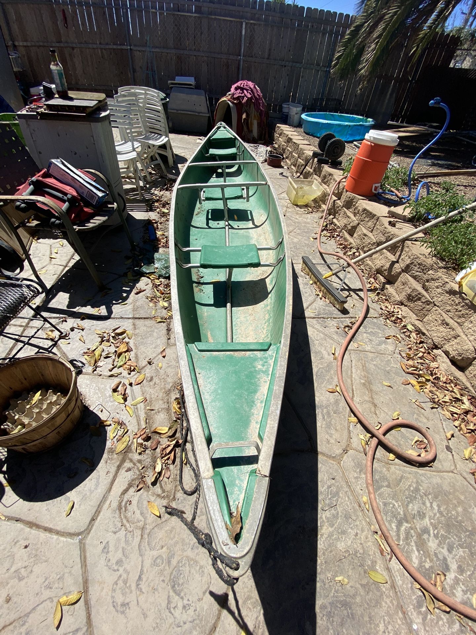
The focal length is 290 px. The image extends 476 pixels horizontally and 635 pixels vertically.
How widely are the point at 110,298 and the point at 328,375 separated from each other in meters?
2.95

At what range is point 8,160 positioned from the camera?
13.3 feet

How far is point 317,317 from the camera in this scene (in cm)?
396

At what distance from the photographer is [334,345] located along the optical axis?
358cm

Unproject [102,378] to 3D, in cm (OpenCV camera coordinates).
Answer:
(-140, 63, 300)

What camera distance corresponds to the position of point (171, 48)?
10.5 meters

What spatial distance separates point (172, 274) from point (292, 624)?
2.70 m

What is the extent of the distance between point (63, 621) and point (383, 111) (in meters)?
15.8

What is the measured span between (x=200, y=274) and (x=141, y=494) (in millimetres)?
2423

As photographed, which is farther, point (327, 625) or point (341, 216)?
point (341, 216)

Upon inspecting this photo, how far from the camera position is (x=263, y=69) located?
36.1ft

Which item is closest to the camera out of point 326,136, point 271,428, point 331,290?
point 271,428

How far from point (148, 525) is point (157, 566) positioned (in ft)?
0.83

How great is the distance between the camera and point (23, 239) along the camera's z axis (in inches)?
172

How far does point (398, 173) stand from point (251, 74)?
28.7 ft

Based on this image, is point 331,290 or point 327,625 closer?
point 327,625

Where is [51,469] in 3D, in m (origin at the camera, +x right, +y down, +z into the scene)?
(-1.50, 1.22, 2.35)

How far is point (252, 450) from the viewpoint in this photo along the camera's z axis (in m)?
1.74

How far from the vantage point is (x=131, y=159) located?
19.9 feet

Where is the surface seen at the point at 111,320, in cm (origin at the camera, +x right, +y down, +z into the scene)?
(-157, 4, 361)

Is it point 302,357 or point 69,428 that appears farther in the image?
point 302,357

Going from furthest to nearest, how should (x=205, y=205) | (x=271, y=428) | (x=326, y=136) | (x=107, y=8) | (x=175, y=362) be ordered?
(x=107, y=8) → (x=326, y=136) → (x=205, y=205) → (x=175, y=362) → (x=271, y=428)

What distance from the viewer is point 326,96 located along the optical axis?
11836 mm
